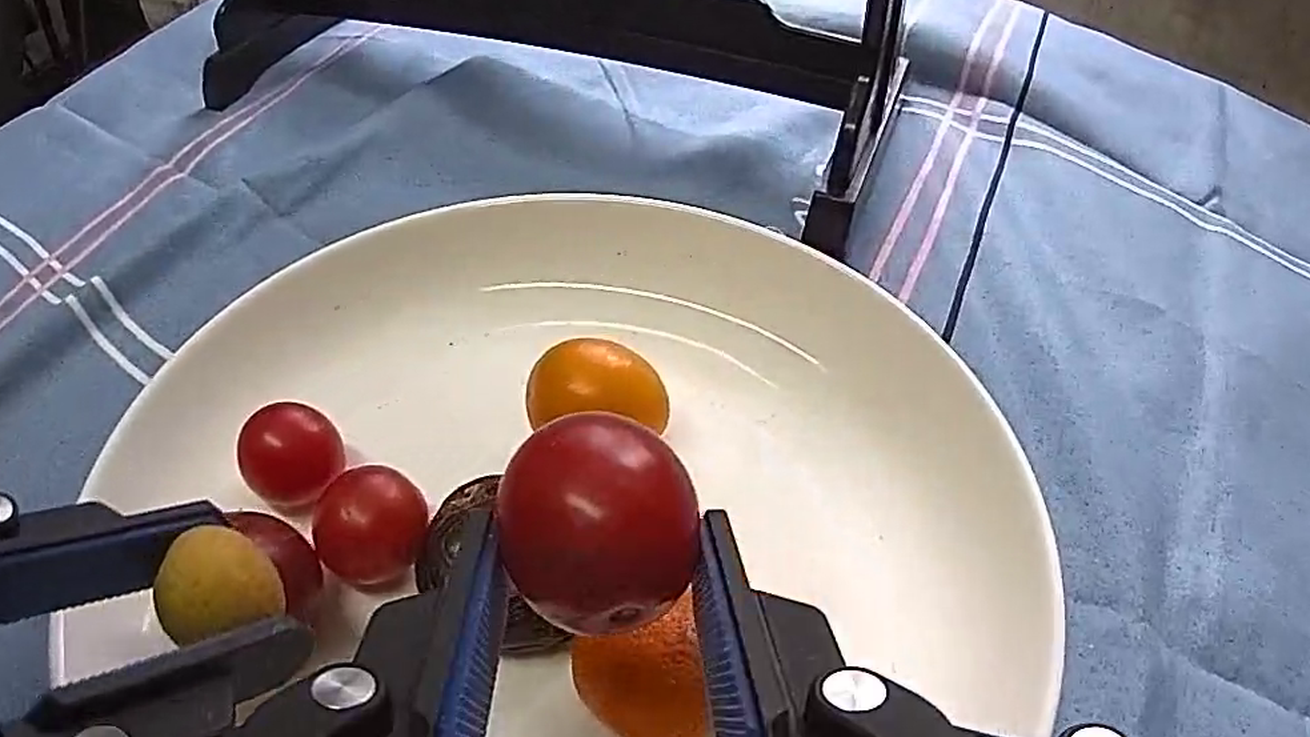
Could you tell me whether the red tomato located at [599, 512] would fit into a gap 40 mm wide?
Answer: Yes
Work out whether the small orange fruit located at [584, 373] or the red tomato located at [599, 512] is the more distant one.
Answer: The small orange fruit
